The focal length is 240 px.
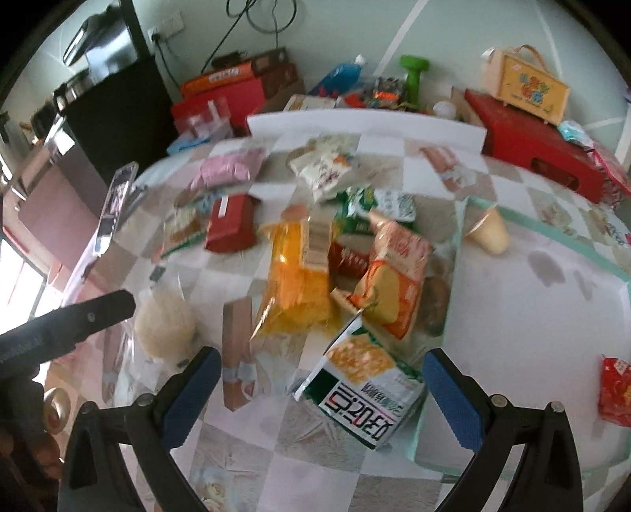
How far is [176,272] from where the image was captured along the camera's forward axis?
0.232m

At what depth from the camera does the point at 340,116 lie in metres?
0.321

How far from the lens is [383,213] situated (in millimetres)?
198

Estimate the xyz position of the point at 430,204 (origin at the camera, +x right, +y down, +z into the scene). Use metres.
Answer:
(0.119, -0.079, 0.234)

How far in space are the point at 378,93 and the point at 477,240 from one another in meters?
0.465

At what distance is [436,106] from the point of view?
323mm

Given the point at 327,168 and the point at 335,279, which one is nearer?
the point at 335,279

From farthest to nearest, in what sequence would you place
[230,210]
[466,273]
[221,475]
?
[230,210] → [466,273] → [221,475]

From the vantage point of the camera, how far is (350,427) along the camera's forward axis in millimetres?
118

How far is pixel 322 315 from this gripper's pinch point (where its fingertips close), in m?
0.028

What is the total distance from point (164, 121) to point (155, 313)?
63.9cm

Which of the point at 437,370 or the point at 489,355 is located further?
the point at 489,355

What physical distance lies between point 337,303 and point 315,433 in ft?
0.301

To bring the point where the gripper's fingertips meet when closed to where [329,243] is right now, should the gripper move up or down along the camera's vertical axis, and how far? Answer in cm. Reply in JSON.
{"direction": "up", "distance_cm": 6.2}

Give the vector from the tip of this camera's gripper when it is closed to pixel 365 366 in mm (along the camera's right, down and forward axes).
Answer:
(24, 12, -4)

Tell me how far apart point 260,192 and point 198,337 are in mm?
183

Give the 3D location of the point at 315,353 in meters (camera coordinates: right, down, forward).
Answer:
(-0.003, 0.055, 0.173)

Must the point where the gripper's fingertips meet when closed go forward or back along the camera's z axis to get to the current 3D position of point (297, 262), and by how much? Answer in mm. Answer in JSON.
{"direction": "forward", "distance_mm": 30}

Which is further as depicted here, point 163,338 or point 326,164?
point 326,164

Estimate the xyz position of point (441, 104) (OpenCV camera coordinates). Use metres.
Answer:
(0.219, -0.313, 0.314)

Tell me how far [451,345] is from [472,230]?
9.9 centimetres

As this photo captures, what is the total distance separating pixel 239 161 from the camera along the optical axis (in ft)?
0.884

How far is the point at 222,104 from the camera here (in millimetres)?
431

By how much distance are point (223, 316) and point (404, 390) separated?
0.155 meters

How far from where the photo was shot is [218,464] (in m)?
0.132

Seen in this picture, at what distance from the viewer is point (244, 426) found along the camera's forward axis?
0.149m

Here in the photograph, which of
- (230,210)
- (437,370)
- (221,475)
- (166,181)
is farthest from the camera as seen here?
(166,181)
